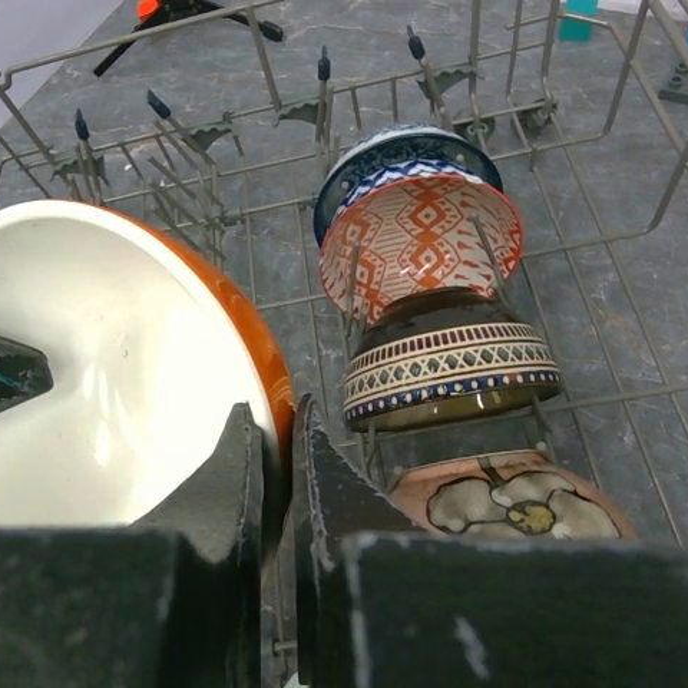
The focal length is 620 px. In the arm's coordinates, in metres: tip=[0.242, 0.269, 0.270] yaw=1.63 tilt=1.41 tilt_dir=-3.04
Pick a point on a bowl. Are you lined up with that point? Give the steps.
Bowl: pixel (453, 364)
Where the gripper would land, going straight down: (281, 415)
Offset right in the picture ≈ 0.047 m
Offset up in the picture ≈ 0.070 m
Picture right, in the arm's axes = (cos(yaw), sin(yaw)) = (cos(1.63), sin(1.63)) = (-0.059, 0.998)
Picture up, in the arm's axes = (-sin(yaw), cos(yaw)) = (-0.998, -0.059)
Move = offset right × picture right + offset up × picture up = 0.047 × (-0.059, 0.998) + 0.070 × (-0.998, -0.059) = (-0.073, 0.043) m
New position = tip + move = (0.242, 0.269) + (-0.073, 0.043) = (0.169, 0.312) m
Distance to move = √((-0.073)² + 0.043²) = 0.085 m
Lined up (within 0.02 m)? 0.085 ≥ 0.02, so no
